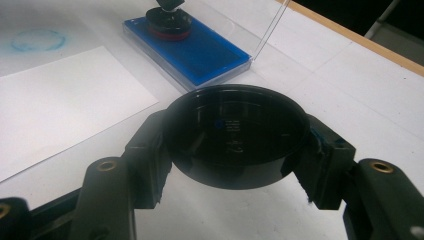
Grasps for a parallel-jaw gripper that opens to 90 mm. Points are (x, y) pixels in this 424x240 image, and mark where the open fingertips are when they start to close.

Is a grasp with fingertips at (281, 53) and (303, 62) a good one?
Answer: No

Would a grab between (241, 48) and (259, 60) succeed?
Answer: No

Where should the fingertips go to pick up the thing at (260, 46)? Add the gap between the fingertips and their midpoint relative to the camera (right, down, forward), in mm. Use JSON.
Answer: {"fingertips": [[249, 44], [268, 55]], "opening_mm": 30, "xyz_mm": [61, -90, 279]}

